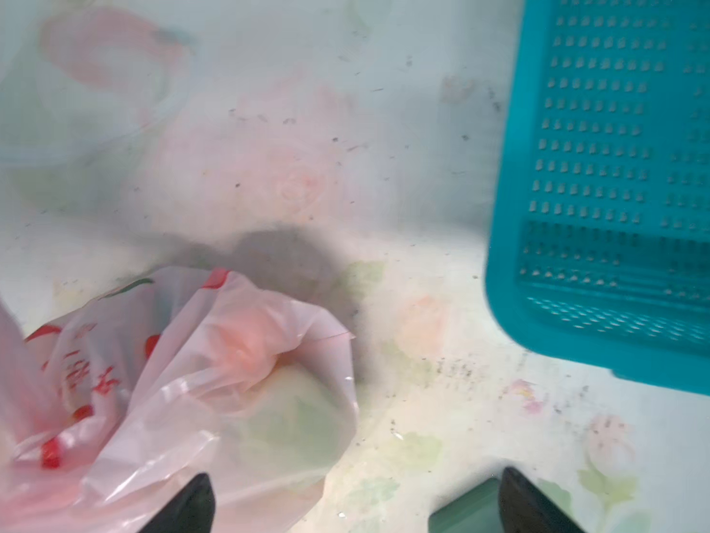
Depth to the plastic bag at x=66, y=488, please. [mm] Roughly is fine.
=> 143
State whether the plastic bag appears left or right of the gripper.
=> left
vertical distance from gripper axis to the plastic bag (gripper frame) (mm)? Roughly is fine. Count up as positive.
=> -46
